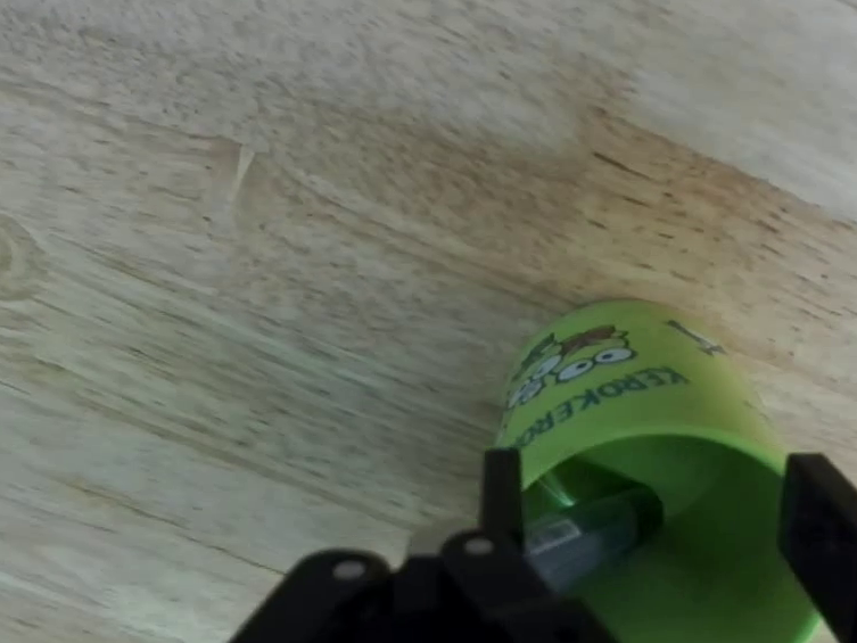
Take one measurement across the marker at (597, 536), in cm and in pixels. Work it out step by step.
Physical size ≈ 2.3 cm
Edges: (577, 503), (614, 562)
Size in pixels = √((614 − 577)² + (562 − 503)²) = 70 px
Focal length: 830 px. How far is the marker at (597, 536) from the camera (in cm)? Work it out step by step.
Distance = focal length × physical size / size in pixels = 830 × 2.3 / 70 = 27.3 cm
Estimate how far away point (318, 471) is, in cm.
30.2
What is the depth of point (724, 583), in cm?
24.1
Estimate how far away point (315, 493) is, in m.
0.31
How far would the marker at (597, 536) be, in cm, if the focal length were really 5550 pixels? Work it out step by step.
Distance = focal length × physical size / size in pixels = 5550 × 2.3 / 70 = 182.4 cm
